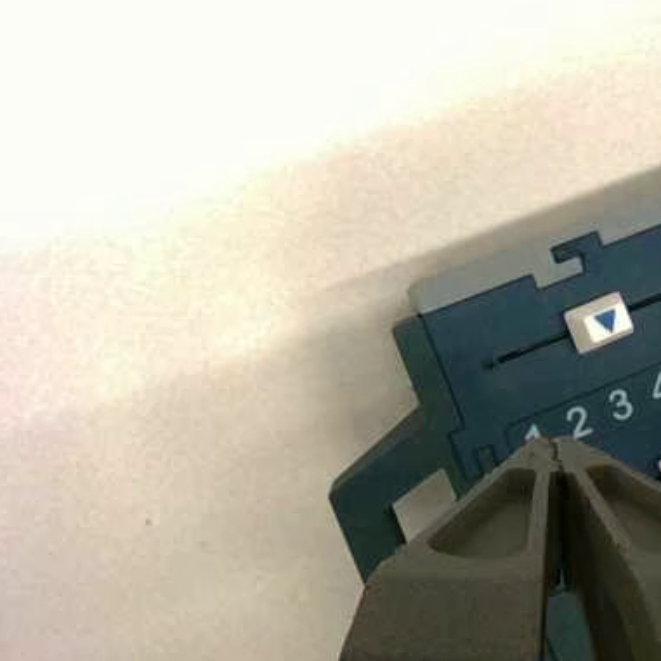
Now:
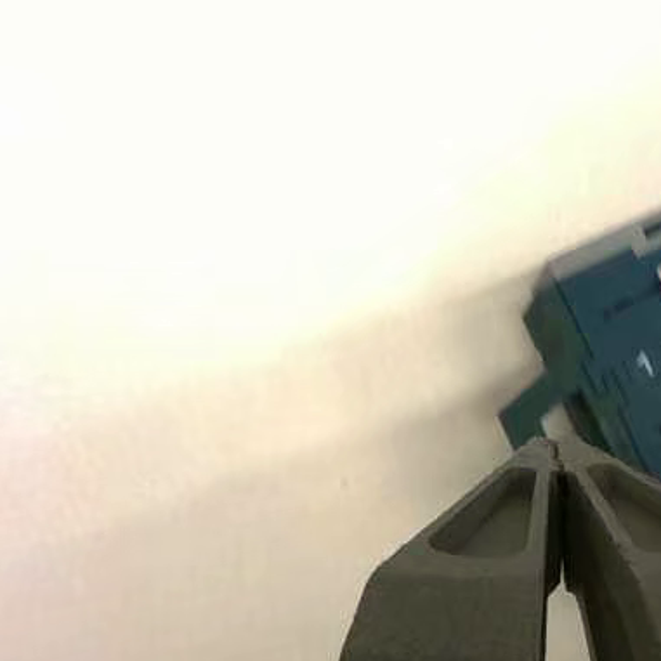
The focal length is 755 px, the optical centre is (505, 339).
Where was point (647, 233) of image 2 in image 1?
[556, 252]
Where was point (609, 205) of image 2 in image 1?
[523, 179]
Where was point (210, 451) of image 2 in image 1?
out of view
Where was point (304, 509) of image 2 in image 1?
[93, 550]
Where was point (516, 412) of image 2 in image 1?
[351, 493]
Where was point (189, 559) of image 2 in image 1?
out of view
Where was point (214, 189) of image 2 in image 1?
out of view
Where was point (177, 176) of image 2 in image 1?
out of view
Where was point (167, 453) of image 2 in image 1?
out of view
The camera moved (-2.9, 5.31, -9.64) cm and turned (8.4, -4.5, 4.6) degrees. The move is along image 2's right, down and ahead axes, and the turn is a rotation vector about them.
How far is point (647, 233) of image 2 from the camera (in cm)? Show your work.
Same point in image 1: (556, 252)
Lens distortion: small
Without the rotation = (556, 252) rotated by (-8.4, 4.5, -4.6) degrees = (613, 357)
Shift in y = 357 - 233 = 124 px
Pixels from centre = 357 - 339 = 18 px
Depth = (focal length · move down - pixels from centre · move ahead) / shift = (755 · 5.31 - 18 · (-9.64)) / 124 = (4009.05 - (-173.52)) / 124 = 4182.57 / 124 = 33.7 cm
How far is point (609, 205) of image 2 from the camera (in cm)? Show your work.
Same point in image 1: (523, 179)
Lens distortion: small
Without the rotation = (523, 179) rotated by (-8.4, 4.5, -4.6) degrees = (573, 288)
Shift in y = 288 - 205 = 83 px
Pixels from centre = 288 - 339 = -51 px
Depth = (focal length · move down - pixels from centre · move ahead) / shift = (755 · 5.31 - (-51) · (-9.64)) / 83 = (4009.05 - 491.64) / 83 = 3517.41 / 83 = 42.4 cm
